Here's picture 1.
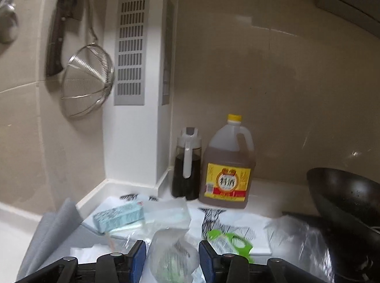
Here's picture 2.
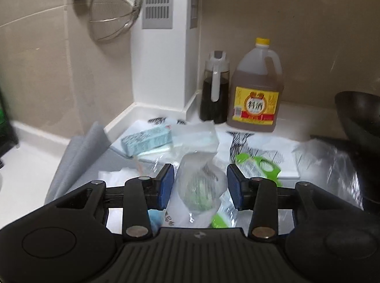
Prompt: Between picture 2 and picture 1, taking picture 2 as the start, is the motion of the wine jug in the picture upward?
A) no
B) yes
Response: A)

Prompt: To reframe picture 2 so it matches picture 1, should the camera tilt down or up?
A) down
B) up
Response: B)

